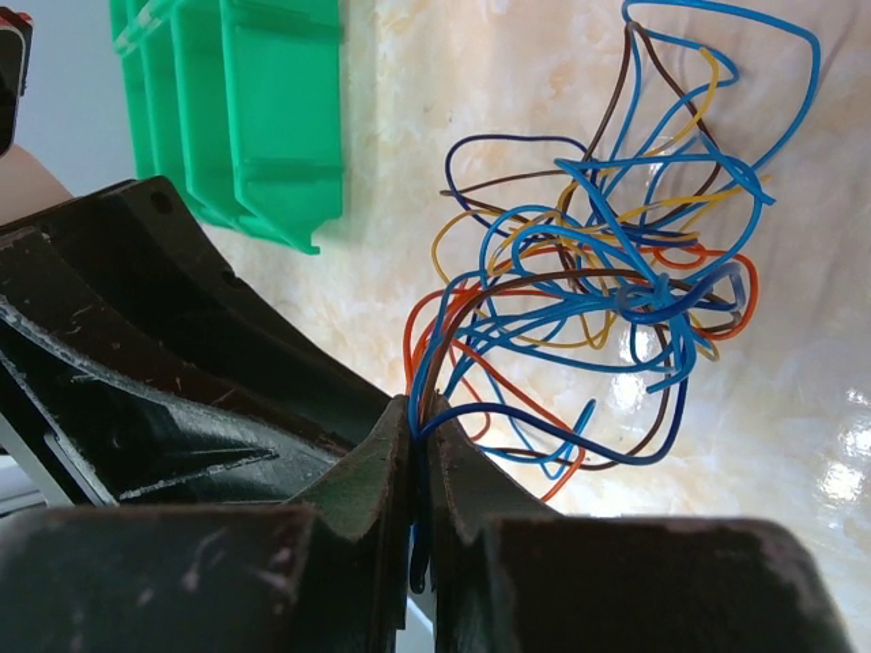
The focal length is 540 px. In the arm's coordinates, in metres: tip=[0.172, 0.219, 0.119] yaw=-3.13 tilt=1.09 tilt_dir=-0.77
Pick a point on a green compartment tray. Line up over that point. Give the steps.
Green compartment tray: pixel (232, 80)
Going straight down, the gripper lands at: (644, 351)
Offset right in the image ≈ -0.231 m
Offset up in the image ≈ 0.134 m
Image right, in the arm's axes = (cos(yaw), sin(yaw)) = (cos(-3.13), sin(-3.13)) = (-1.000, -0.012)
Image up, in the arm's axes = (-sin(yaw), cos(yaw)) = (0.012, -1.000)
Move = offset right × image right + offset up × image up = -0.231 × (-1.000, -0.012) + 0.134 × (0.012, -1.000) = (0.233, -0.131) m
New position = tip + move = (0.172, 0.219) + (0.233, -0.131) = (0.405, 0.088) m
Length of the move = √(0.233² + (-0.131)²) = 0.267 m
Already lined up (within 0.02 m)? 0.267 ≥ 0.02, so no
